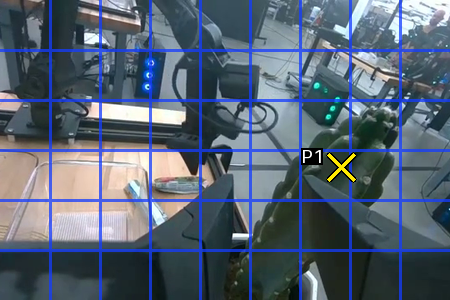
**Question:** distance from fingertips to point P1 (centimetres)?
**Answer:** Right now, point P1 is 8.0 centimeters from the gripper tips.

